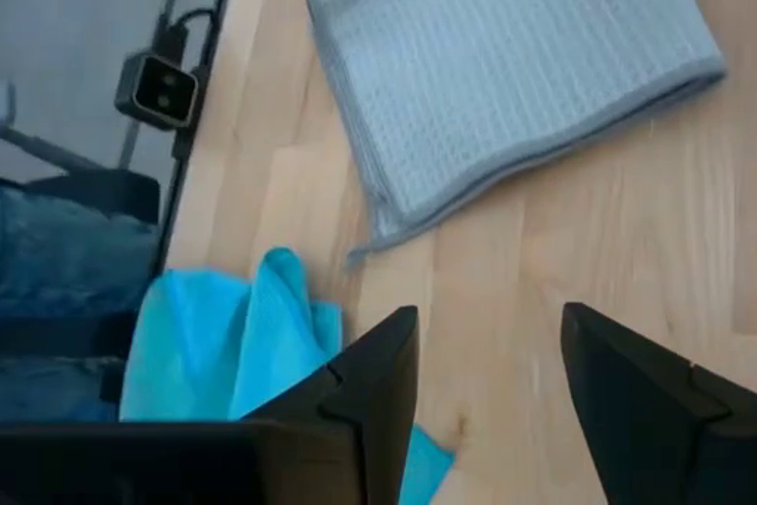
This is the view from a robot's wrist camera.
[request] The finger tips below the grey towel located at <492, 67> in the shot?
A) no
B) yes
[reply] B) yes
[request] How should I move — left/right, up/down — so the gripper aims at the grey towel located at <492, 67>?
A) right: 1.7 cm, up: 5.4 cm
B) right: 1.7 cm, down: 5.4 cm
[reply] A) right: 1.7 cm, up: 5.4 cm
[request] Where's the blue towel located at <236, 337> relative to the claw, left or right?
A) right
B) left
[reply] B) left
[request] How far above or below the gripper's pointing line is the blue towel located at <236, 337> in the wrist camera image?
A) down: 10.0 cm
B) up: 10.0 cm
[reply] A) down: 10.0 cm
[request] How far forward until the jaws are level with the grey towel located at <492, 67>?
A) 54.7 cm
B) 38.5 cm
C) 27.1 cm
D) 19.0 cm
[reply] D) 19.0 cm
